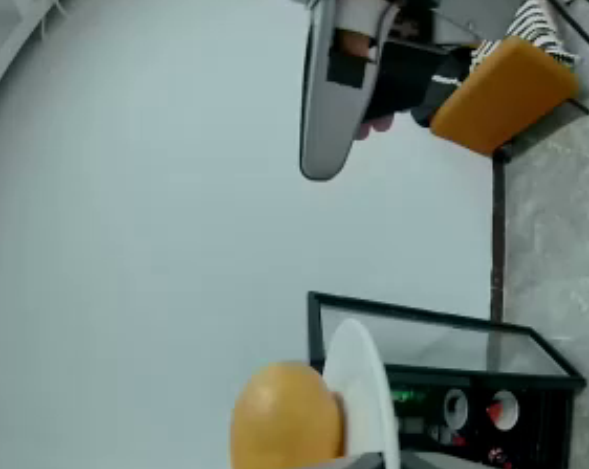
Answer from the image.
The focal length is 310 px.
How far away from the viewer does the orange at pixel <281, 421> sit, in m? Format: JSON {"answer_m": 0.14}
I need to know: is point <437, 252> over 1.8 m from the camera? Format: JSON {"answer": false}
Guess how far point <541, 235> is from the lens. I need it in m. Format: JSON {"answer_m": 1.20}
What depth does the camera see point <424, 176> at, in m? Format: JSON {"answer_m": 1.48}
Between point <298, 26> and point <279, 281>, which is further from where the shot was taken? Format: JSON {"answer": "point <298, 26>"}
